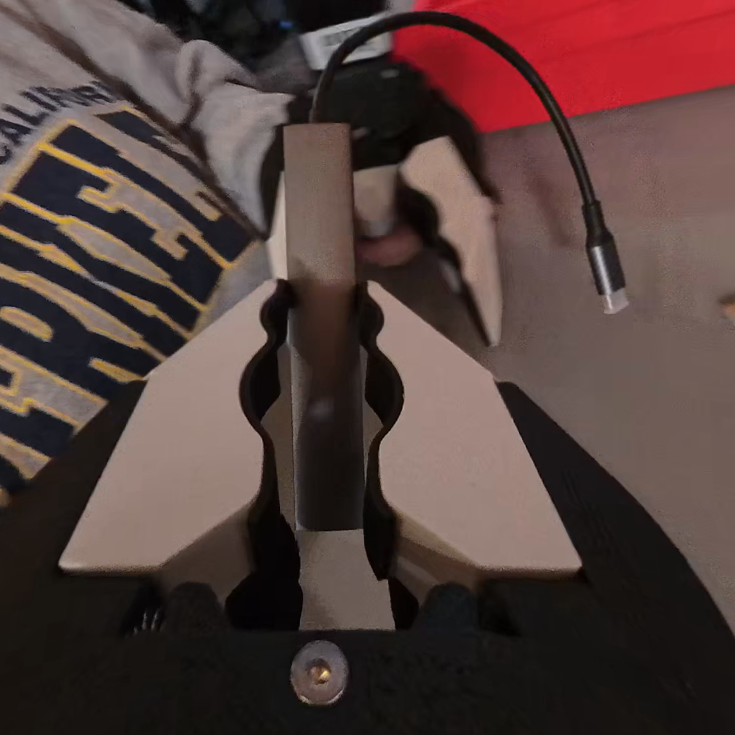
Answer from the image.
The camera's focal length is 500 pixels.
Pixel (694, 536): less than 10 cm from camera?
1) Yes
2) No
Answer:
2)
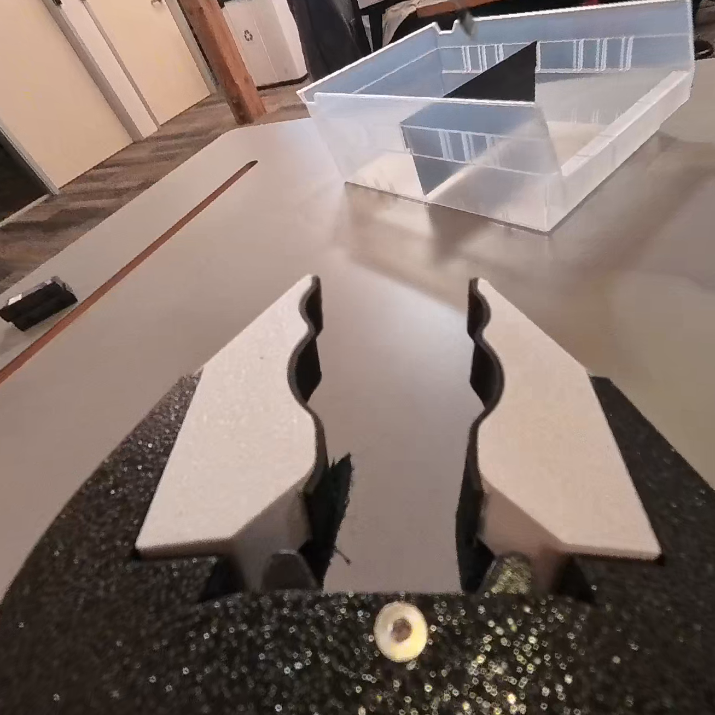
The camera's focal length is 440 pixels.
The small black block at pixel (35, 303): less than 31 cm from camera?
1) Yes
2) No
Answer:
2)
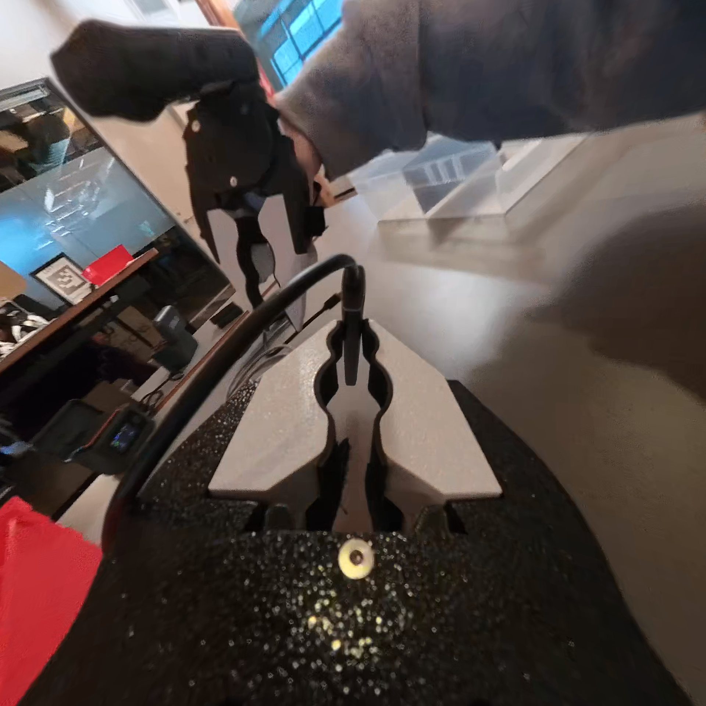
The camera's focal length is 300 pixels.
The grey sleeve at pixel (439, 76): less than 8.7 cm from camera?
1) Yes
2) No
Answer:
2)
